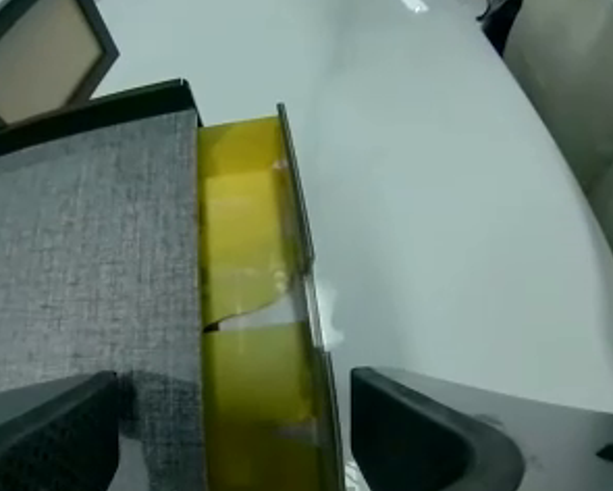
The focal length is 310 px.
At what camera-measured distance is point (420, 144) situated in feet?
0.690

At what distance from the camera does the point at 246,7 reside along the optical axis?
0.272 metres

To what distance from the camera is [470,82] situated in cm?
23.5

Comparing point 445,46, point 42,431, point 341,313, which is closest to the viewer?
point 42,431

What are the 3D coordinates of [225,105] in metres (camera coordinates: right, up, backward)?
(-0.058, 0.106, -0.218)

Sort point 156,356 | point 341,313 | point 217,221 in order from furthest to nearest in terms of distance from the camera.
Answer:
1. point 341,313
2. point 217,221
3. point 156,356

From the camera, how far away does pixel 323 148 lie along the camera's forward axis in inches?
8.11

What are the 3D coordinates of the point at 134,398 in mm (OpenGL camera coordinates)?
(-57, -55, -93)

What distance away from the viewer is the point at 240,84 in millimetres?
227

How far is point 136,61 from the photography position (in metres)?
0.238

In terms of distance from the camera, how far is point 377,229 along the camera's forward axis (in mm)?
187

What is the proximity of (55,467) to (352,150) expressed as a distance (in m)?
0.213

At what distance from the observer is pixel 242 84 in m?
0.227

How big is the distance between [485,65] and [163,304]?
30.8 cm

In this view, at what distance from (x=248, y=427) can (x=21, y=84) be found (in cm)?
25.7

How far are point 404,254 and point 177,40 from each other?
0.275 metres

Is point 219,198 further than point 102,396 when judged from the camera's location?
Yes

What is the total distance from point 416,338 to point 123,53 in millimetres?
343

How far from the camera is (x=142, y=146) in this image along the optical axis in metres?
0.129

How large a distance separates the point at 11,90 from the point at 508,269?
34.3cm

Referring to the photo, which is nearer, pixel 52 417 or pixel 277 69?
pixel 52 417

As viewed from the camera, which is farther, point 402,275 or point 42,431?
point 402,275

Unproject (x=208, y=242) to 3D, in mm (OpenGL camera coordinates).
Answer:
(-39, 1, -123)
